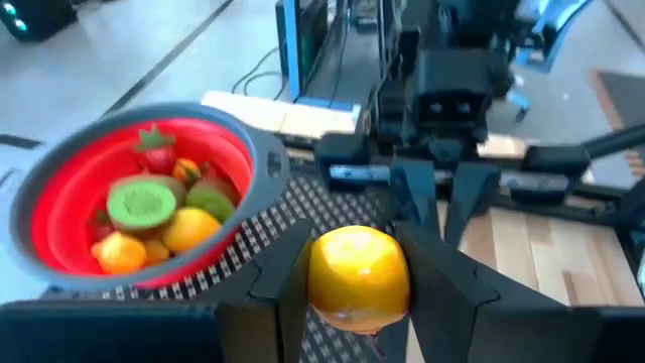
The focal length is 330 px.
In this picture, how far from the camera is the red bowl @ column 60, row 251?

Roughly 253mm

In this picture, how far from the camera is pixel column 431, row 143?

Roughly 240mm

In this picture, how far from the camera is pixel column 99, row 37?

Roughly 2629mm

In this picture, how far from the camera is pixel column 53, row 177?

Roughly 287mm

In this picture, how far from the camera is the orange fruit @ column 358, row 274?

Roughly 84mm

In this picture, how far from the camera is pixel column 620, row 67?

Roughly 2392mm

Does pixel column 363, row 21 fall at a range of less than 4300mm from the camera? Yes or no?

Yes

